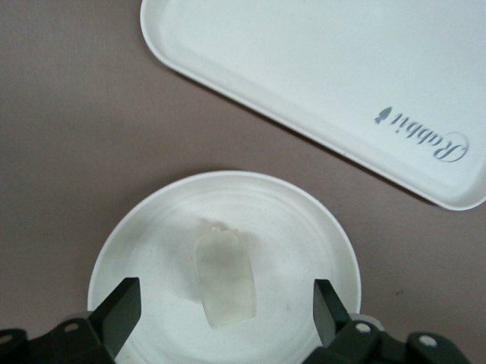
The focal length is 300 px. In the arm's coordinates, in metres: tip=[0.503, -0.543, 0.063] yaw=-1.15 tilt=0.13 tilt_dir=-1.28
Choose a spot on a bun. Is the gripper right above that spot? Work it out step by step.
Bun: pixel (224, 277)
Where the gripper would land: (222, 260)
Offset right in the image ~ 0.001 m
Offset up in the image ~ -0.012 m
Image right, in the arm's axes = (cos(yaw), sin(yaw)) = (cos(-1.15), sin(-1.15)) = (0.408, -0.913)
Image up, in the arm's axes = (-sin(yaw), cos(yaw)) = (0.913, 0.408)
Move = offset right * image right + offset up * image up = 0.001 * (0.408, -0.913) + (-0.012) * (0.913, 0.408) = (-0.011, -0.006) m
Target = tip + move = (0.503, -0.543) + (-0.011, -0.006) = (0.492, -0.549) m
Length of the move = sqrt((-0.011)**2 + (-0.006)**2) = 0.013 m
Lined up (within 0.02 m)? 0.013 < 0.02, so yes
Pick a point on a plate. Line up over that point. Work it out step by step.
Plate: pixel (295, 227)
Where the gripper would land: (222, 260)
Offset right in the image ~ 0.057 m
Offset up in the image ~ 0.022 m
Image right, in the arm's axes = (cos(yaw), sin(yaw)) = (cos(-1.15), sin(-1.15)) = (0.408, -0.913)
Image up, in the arm's axes = (-sin(yaw), cos(yaw)) = (0.913, 0.408)
Move = offset right * image right + offset up * image up = 0.057 * (0.408, -0.913) + 0.022 * (0.913, 0.408) = (0.043, -0.043) m
Target = tip + move = (0.503, -0.543) + (0.043, -0.043) = (0.546, -0.586) m
Length of the move = sqrt(0.043**2 + (-0.043)**2) = 0.061 m
Lined up before the move (within 0.02 m)? 0.061 >= 0.02, so no
